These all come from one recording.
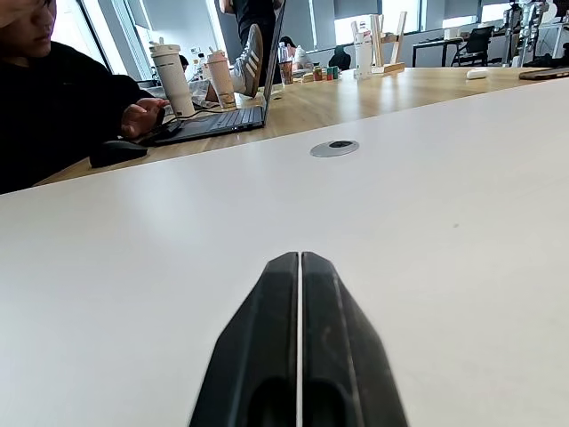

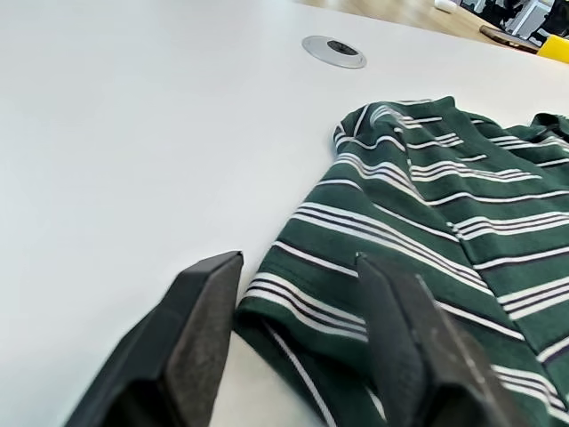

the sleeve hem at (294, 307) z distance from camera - 94 millimetres.
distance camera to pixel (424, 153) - 173 millimetres.
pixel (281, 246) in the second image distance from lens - 108 millimetres.
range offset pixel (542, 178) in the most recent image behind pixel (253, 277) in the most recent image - 98 millimetres.
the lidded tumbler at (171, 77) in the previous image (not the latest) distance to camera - 806 millimetres.
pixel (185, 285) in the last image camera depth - 69 millimetres.
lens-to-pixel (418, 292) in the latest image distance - 69 millimetres.
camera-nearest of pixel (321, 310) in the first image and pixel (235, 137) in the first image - Pixel (321, 310) in the first image.
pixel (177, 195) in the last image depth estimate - 121 millimetres.
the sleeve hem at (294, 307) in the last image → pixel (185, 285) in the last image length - 40 millimetres.
